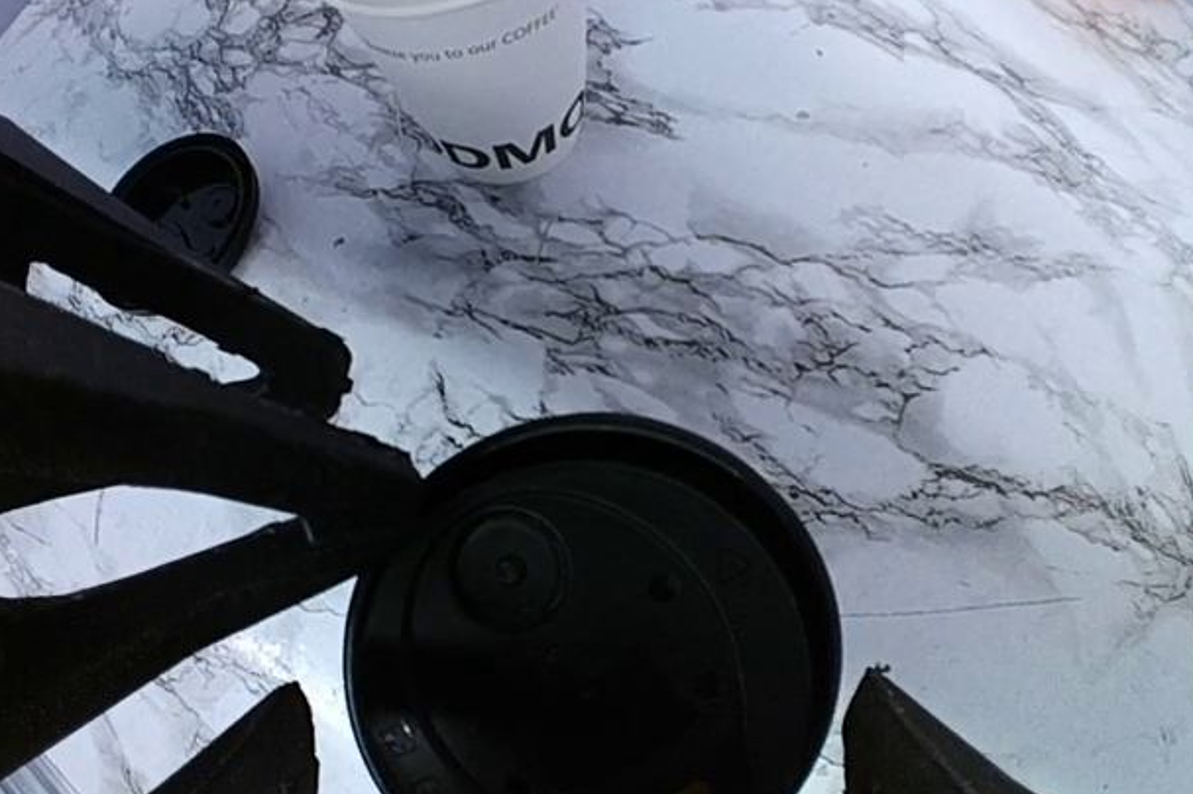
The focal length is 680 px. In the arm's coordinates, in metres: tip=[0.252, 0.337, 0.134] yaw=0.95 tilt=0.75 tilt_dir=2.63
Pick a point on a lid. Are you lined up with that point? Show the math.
Lid: at (592, 665)
Spot straight below the gripper: (582, 727)
Offset right in the image ≈ 0.002 m
Offset up in the image ≈ 0.010 m
Image right, in the arm's axes = (cos(yaw), sin(yaw)) = (cos(0.95), sin(0.95)) = (0.582, 0.813)
Image up, in the arm's axes = (-sin(yaw), cos(yaw)) = (-0.813, 0.582)
Move = offset right × image right + offset up × image up = 0.002 × (0.582, 0.813) + 0.010 × (-0.813, 0.582) = (-0.007, 0.007) m
New position = tip + move = (0.252, 0.337) + (-0.007, 0.007) = (0.245, 0.344) m
Distance to move = √((-0.007)² + 0.007²) = 0.010 m
Lined up (within 0.02 m)? 0.010 < 0.02, so yes
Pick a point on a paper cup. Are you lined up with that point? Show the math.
Paper cup: at (482, 65)
Spot straight below the gripper: (582, 727)
Offset right in the image ≈ -0.030 m
Offset up in the image ≈ 0.166 m
Image right, in the arm's axes = (cos(yaw), sin(yaw)) = (cos(0.95), sin(0.95)) = (0.582, 0.813)
Image up, in the arm's axes = (-sin(yaw), cos(yaw)) = (-0.813, 0.582)
Move = offset right × image right + offset up × image up = -0.030 × (0.582, 0.813) + 0.166 × (-0.813, 0.582) = (-0.152, 0.072) m
New position = tip + move = (0.252, 0.337) + (-0.152, 0.072) = (0.100, 0.409) m
Distance to move = √((-0.152)² + 0.072²) = 0.168 m
Lined up (within 0.02 m)? 0.168 ≥ 0.02, so no
